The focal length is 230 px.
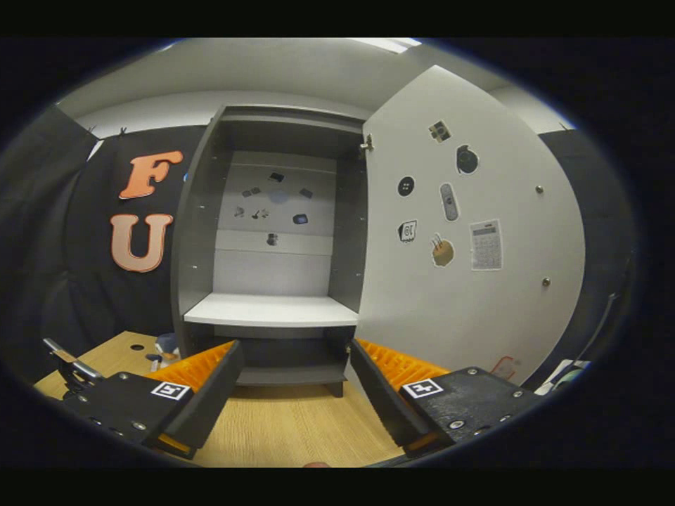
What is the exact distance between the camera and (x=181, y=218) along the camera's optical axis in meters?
0.322

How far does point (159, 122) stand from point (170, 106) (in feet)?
0.567

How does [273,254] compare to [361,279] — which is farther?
[273,254]

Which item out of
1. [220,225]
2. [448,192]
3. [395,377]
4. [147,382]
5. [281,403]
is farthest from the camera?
[220,225]

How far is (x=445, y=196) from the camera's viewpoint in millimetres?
256

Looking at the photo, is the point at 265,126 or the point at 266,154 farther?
the point at 266,154

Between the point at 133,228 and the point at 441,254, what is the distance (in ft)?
3.566

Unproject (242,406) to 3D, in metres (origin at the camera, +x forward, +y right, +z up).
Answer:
(0.433, -0.232, -0.481)

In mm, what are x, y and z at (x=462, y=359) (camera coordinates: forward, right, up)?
(198, 149, -131)

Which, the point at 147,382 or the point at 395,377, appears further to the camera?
the point at 395,377

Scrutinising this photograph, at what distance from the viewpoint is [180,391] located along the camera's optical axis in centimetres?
5.5

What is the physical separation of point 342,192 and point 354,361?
65.5 centimetres

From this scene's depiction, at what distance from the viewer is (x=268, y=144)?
62.5cm

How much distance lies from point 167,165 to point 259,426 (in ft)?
3.832

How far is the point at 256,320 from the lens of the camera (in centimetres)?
43.6

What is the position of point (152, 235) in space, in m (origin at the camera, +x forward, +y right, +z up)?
(0.703, -0.767, 0.091)

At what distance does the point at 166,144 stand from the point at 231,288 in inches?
33.89

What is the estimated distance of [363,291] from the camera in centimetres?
47.6

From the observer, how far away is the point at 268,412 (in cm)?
43.0

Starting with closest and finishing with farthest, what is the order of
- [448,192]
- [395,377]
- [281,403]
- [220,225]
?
1. [395,377]
2. [448,192]
3. [281,403]
4. [220,225]

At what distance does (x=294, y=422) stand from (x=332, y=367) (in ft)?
0.706

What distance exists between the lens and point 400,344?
323 millimetres

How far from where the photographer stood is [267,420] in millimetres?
394
